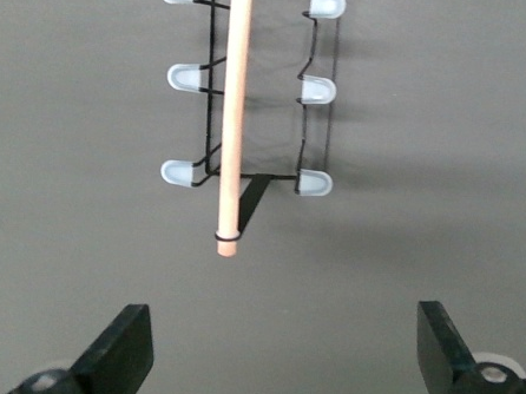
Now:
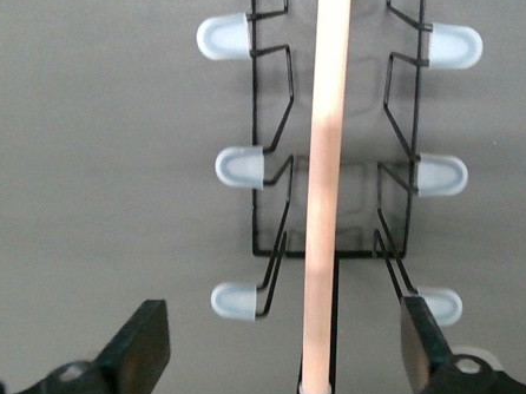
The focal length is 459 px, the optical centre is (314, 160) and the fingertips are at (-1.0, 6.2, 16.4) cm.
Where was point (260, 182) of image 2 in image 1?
[197, 89]
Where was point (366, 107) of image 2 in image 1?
[297, 61]
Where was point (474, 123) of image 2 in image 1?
[379, 78]
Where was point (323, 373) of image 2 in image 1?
[233, 218]
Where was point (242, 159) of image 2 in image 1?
[187, 72]
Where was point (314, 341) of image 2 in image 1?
[226, 194]
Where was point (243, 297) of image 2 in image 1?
[183, 170]
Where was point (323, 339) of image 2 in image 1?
[232, 192]
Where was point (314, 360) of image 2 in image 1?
[226, 209]
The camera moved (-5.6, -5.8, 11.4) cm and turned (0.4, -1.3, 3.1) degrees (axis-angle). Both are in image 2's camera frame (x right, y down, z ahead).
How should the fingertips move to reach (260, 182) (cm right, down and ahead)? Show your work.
In image 1: (197, 89)
Lens distortion: small
Without the rotation = (197, 89) rotated by (-0.4, 1.3, -3.1) degrees = (205, 99)
Shift in y = 99 − 182 = -83 px
Pixels from centre = 99 − 160 = -61 px
Depth = (focal length × move down − pixels from centre × move ahead) ÷ shift = (459 × (-5.8) − (-61) × 11.4) ÷ (-83) = (-2662.2 − (-695.4)) ÷ (-83) = -1966.8 ÷ (-83) = 23.7 cm
Right of the camera = (x − centre x) × depth ÷ focal length = (260 − 314) × 23.7 ÷ 459 = -2.8 cm
Down from the camera = (y − centre y) × depth ÷ focal length = (182 − 160) × 23.7 ÷ 459 = 1.1 cm
Offset = (right, down, depth) − fingertips = (-2.8, 1.1, 23.7) − (-1.0, 6.2, 16.4) = (-1.8, -5.1, 7.3) cm
Would closing now pinch that exact spot? no
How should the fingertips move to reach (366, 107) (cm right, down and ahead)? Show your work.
In image 1: (297, 61)
Lens distortion: small
Without the rotation = (297, 61) rotated by (-0.4, 1.3, -3.1) degrees = (302, 65)
Shift in x = 302 − 366 = -64 px
Pixels from centre = 302 − 314 = -12 px
Depth = (focal length × move right − pixels from centre × move ahead) ÷ shift = (459 × (-5.6) − (-12) × 11.4) ÷ (-64) = (-2570.4 − (-136.8)) ÷ (-64) = -2433.6 ÷ (-64) = 38.0 cm
Right of the camera = (x − centre x) × depth ÷ focal length = (366 − 314) × 38.0 ÷ 459 = 4.3 cm
Down from the camera = (y − centre y) × depth ÷ focal length = (107 − 160) × 38.0 ÷ 459 = -4.4 cm
Offset = (right, down, depth) − fingertips = (4.3, -4.4, 38.0) − (-1.0, 6.2, 16.4) = (5.3, -10.6, 21.6) cm
Would closing now pinch that exact spot? no
